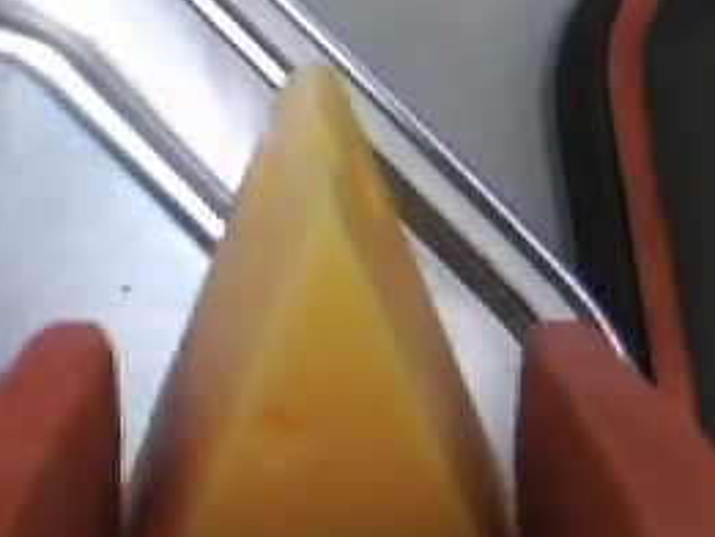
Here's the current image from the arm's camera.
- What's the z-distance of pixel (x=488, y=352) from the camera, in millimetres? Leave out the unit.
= 194
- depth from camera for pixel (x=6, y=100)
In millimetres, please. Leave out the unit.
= 221
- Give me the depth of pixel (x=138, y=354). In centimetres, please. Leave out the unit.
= 22.2
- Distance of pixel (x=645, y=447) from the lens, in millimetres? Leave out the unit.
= 97
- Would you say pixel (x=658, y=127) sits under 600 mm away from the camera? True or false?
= True
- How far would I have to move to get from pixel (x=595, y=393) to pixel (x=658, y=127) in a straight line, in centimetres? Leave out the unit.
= 15.6
